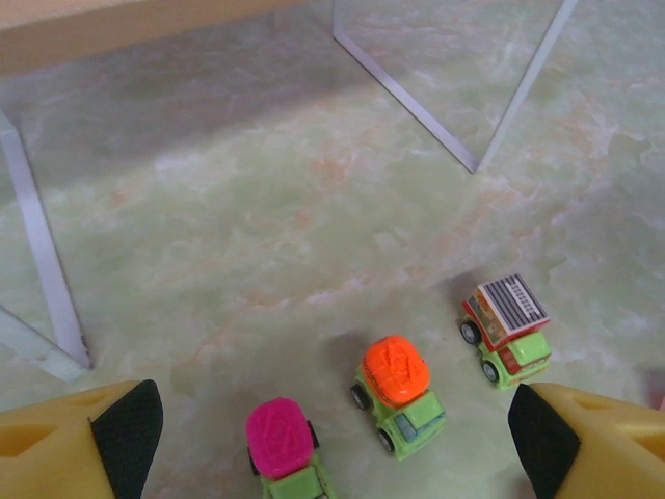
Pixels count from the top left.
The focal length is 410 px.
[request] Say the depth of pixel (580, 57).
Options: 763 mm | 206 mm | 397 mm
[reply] 397 mm
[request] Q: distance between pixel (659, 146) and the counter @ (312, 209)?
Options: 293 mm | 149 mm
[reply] 293 mm
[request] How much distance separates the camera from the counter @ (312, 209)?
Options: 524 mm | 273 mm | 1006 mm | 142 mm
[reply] 273 mm
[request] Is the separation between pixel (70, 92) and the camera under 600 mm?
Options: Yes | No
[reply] Yes
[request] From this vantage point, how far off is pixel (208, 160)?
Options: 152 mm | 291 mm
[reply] 291 mm
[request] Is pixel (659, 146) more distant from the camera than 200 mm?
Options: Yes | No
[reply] Yes
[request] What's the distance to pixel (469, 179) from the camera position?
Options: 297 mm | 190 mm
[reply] 297 mm
